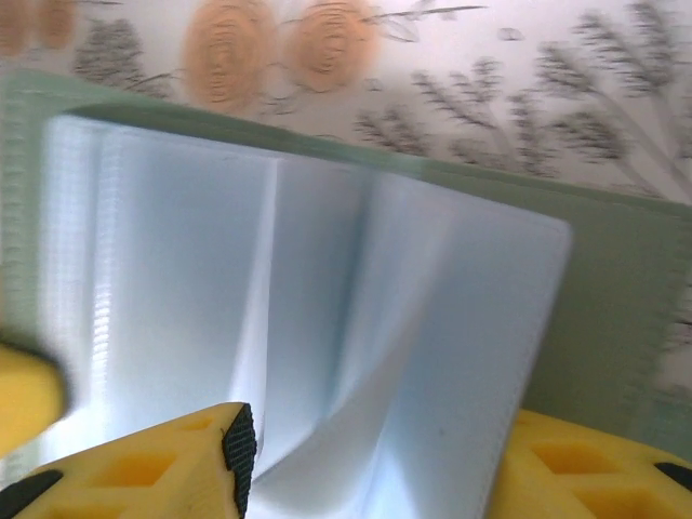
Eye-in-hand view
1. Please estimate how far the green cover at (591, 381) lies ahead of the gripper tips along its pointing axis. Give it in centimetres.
0.9
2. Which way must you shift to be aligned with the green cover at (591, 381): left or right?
right
